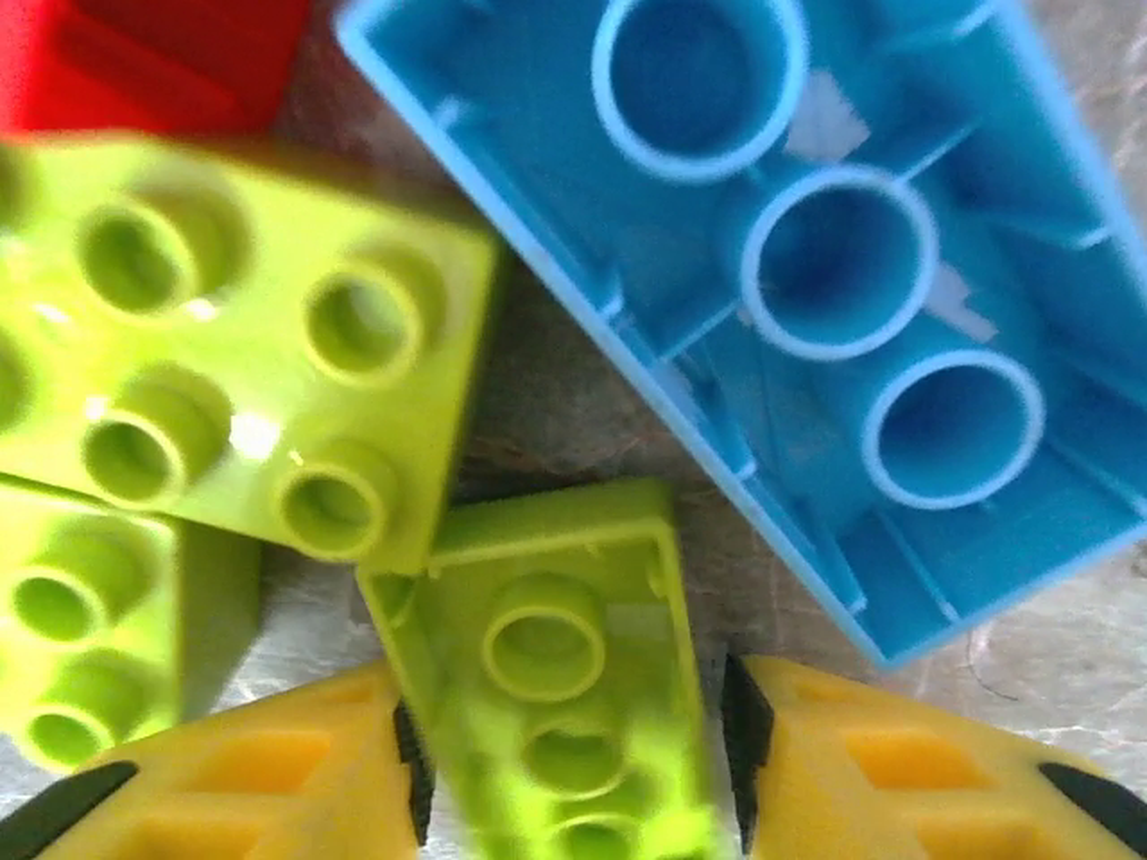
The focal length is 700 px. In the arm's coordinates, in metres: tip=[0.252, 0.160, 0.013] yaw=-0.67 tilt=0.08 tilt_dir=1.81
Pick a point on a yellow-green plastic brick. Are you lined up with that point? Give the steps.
Yellow-green plastic brick: pixel (241, 335)
Going straight down, the gripper lands at: (583, 687)
Gap right in the picture ≈ -0.025 m
Gap up in the picture ≈ 0.054 m
Picture right, in the arm's axes = (cos(yaw), sin(yaw)) = (cos(-0.67), sin(-0.67)) = (0.784, -0.621)
Picture up, in the arm's axes = (-sin(yaw), cos(yaw)) = (0.621, 0.784)
Move = gap right · picture right + gap up · picture up = -0.025 · (0.784, -0.621) + 0.054 · (0.621, 0.784) = (0.014, 0.058) m
Goal = tip + move = (0.252, 0.160) + (0.014, 0.058) = (0.266, 0.218) m
Length of the move = √(0.014² + 0.058²) = 0.060 m
Lined up (within 0.02 m)? 0.060 ≥ 0.02, so no
